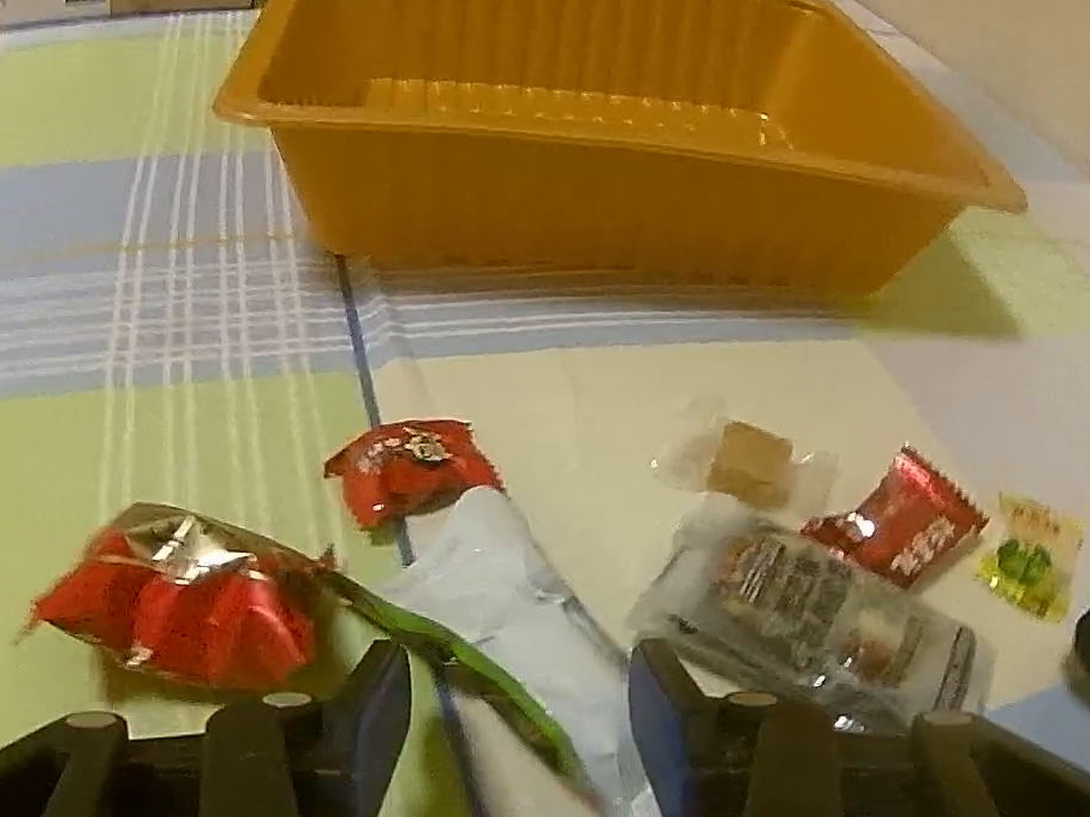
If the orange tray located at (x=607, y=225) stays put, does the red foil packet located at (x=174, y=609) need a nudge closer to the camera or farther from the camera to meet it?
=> Farther.
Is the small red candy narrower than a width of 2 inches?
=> Yes.
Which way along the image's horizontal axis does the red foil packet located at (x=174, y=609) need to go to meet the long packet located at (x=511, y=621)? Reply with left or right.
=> Right.
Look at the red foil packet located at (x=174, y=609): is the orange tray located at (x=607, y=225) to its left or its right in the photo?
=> Right.
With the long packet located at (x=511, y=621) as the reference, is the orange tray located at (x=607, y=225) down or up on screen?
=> Up.
